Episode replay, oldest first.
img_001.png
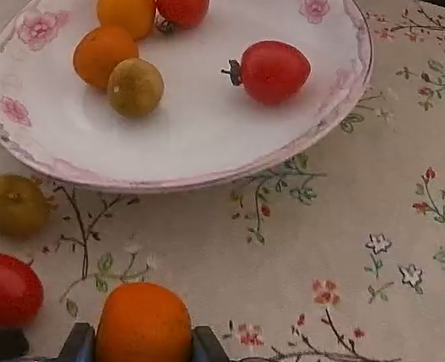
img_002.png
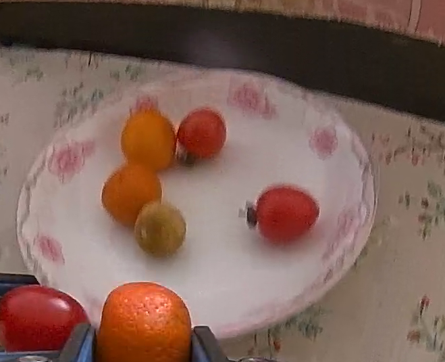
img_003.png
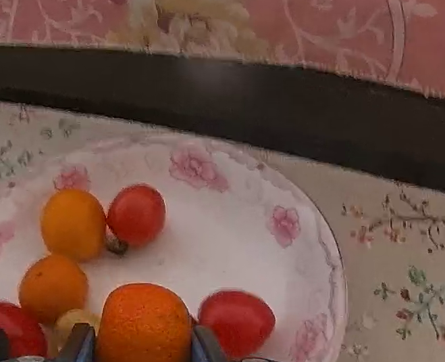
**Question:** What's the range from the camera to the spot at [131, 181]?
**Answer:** It's 260 mm away.

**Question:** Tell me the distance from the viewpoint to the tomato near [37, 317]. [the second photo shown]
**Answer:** I'd estimate 159 mm.

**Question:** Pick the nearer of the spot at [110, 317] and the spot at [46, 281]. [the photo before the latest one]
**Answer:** The spot at [110, 317] is closest.

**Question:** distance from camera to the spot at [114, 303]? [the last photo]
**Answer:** I'd estimate 125 mm.

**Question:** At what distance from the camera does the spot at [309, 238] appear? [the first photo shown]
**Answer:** The spot at [309, 238] sits about 192 mm away.

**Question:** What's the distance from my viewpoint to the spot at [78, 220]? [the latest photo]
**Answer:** Depth: 224 mm.

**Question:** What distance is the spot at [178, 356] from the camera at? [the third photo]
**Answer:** Close to 122 mm.

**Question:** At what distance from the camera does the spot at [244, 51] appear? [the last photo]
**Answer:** Estimated at 267 mm.

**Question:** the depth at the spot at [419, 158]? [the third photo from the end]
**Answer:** Around 213 mm.

